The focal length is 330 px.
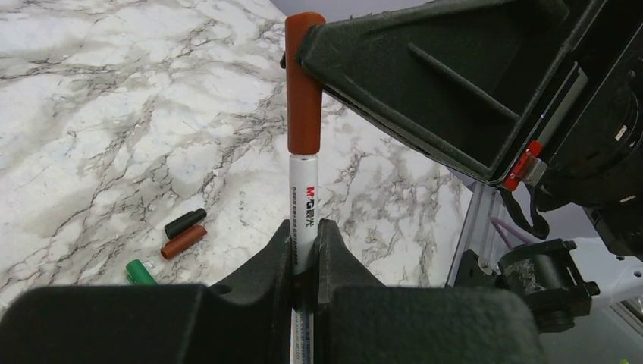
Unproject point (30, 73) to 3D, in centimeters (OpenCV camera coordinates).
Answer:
(-28.2, -10.8, 31.3)

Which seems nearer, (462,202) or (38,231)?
(38,231)

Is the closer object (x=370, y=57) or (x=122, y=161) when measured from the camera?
(x=370, y=57)

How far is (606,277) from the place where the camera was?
31.7 centimetres

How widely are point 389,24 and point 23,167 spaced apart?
0.316m

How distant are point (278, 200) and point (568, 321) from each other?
32.8 cm

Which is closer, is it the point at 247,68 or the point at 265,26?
the point at 247,68

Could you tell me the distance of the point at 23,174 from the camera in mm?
264

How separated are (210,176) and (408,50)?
0.960ft

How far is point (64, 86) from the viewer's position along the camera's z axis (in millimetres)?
324

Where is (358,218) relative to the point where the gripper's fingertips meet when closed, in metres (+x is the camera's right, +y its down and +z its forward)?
(0.052, 0.025, 0.285)

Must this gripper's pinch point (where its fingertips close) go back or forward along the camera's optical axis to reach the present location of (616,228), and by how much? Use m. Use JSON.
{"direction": "forward", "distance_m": 0.048}

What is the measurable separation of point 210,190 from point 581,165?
30.8cm

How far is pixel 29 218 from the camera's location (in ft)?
0.822

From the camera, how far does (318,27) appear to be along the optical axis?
0.093m

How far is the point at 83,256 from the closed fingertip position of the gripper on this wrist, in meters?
0.214

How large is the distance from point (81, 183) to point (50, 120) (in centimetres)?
7.2

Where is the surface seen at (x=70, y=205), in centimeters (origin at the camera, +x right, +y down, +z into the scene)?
(-21.1, 1.6, 27.0)

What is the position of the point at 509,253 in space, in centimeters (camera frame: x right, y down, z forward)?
(21.4, 7.8, 37.8)

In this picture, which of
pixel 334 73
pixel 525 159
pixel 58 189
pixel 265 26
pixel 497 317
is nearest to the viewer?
pixel 497 317

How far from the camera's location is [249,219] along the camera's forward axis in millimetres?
349

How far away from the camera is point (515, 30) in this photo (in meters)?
0.118

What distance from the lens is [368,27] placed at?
0.098 m

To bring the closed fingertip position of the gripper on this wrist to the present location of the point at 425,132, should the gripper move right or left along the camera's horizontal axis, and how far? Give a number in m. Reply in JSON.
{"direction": "right", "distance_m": 0.042}

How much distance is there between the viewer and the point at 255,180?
0.382 m

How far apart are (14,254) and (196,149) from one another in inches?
6.97

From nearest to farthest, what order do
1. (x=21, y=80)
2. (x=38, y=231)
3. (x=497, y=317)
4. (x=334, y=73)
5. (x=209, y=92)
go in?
(x=497, y=317), (x=334, y=73), (x=38, y=231), (x=21, y=80), (x=209, y=92)
